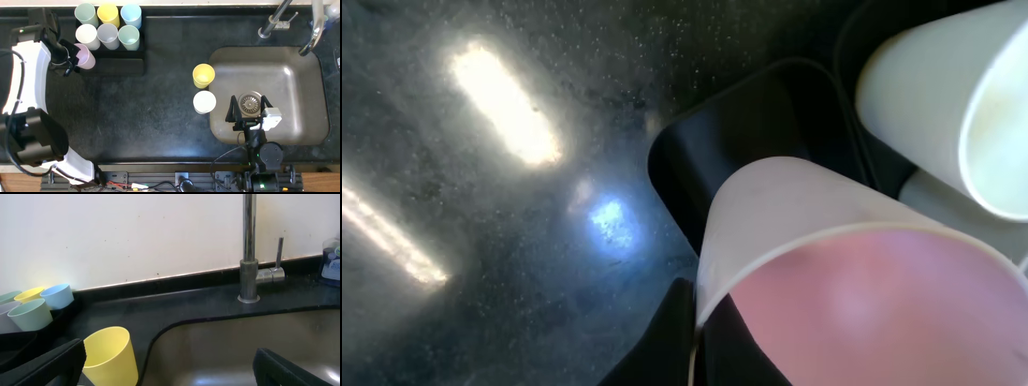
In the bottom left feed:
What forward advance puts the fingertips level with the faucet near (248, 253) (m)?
Approximately 0.295 meters.
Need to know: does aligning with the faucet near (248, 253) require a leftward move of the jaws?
No.
